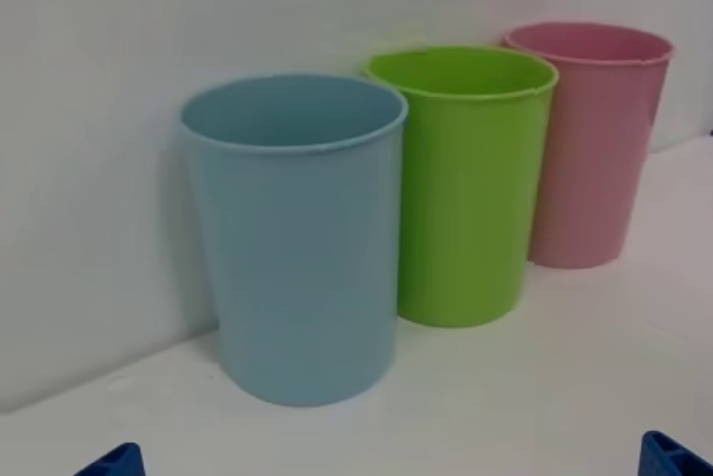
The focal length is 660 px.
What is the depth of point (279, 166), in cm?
41.2
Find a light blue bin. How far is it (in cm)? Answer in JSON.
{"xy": [299, 207], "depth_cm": 43.2}
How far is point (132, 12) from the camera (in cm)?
46.2
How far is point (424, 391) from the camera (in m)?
0.547
